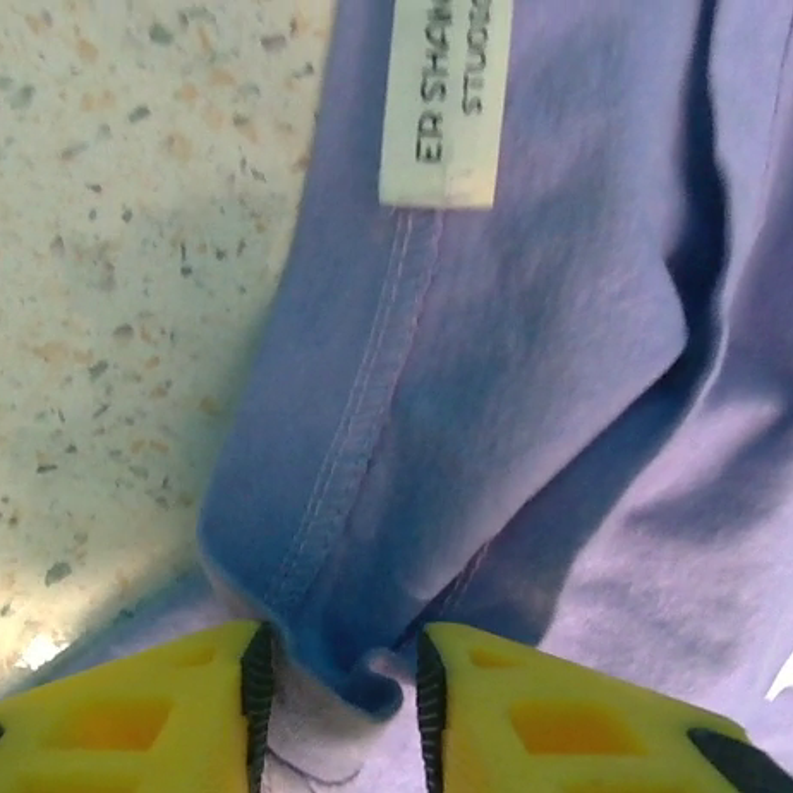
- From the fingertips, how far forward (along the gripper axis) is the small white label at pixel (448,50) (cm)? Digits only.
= 4.3
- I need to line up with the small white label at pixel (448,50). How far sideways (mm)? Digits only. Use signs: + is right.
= 15
